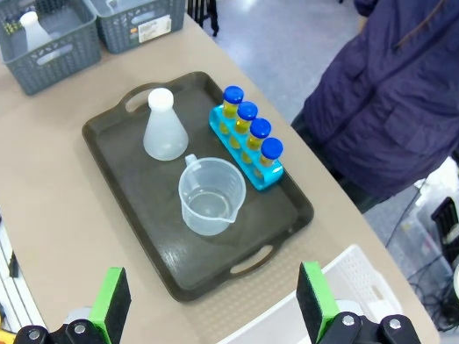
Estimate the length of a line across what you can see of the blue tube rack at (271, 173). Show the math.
True span ≈ 17.4 cm
Edges: (217, 106), (273, 183)
Span in the image = sqrt((273 - 217)^2 + (183 - 106)^2) = 95 px
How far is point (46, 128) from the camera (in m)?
0.610
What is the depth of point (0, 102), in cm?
63.3
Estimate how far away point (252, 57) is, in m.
1.940
